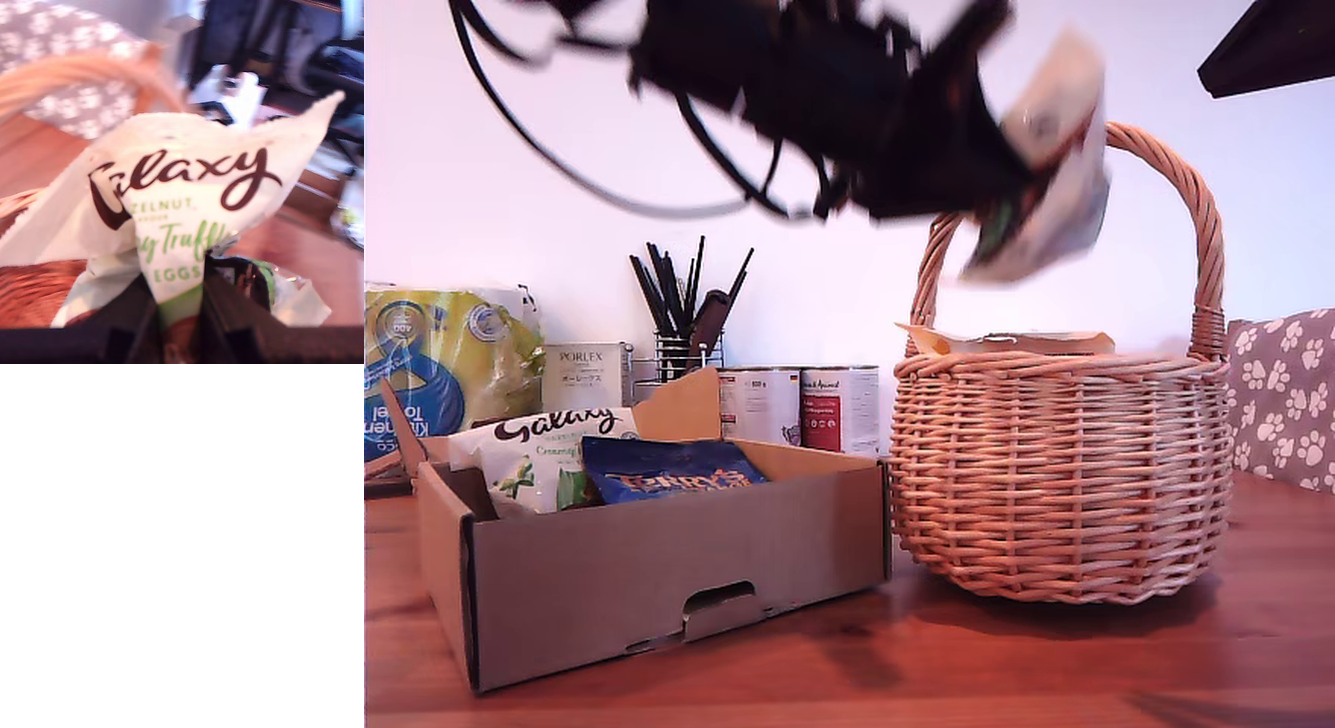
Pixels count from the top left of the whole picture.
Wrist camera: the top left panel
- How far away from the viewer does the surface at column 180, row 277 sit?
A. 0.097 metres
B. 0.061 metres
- A
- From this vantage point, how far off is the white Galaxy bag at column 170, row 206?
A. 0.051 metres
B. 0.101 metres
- B
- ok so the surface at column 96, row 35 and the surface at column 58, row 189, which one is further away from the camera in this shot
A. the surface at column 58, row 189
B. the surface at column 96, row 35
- B
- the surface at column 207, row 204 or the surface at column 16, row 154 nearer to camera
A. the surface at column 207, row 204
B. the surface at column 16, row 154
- A
